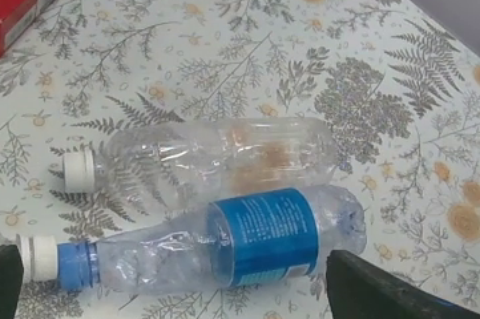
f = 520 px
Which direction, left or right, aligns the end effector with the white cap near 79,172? Easy: left.
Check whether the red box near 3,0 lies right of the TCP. nope
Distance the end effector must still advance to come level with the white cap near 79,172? 16.9 centimetres ahead.
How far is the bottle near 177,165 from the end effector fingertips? The gap is 29.2 centimetres.
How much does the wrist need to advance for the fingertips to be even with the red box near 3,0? 29.3 centimetres or so.
